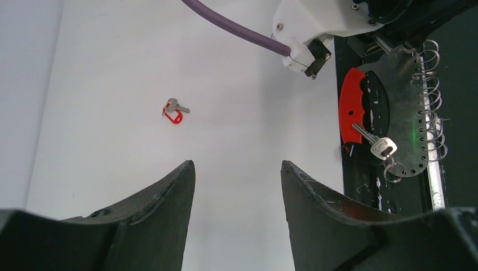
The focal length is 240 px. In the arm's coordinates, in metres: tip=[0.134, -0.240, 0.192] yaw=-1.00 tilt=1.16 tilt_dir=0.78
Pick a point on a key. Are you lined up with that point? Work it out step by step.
Key: pixel (384, 147)
Spot straight below the gripper: (301, 179)
Error right in the image ≈ 0.096 m
Error up in the image ≈ 0.033 m
Image right, in the arm's axes = (cos(yaw), sin(yaw)) = (cos(-1.00), sin(-1.00)) = (0.540, -0.841)
Image up, in the arm's axes = (-sin(yaw), cos(yaw)) = (0.841, 0.540)
Move = error right × image right + error up × image up = 0.096 × (0.540, -0.841) + 0.033 × (0.841, 0.540) = (0.080, -0.063) m
Goal = tip + move = (0.134, -0.240) + (0.080, -0.063) = (0.214, -0.303) m
Distance to move = √(0.080² + (-0.063)²) = 0.102 m
Lined up (within 0.02 m)? 0.102 ≥ 0.02, so no
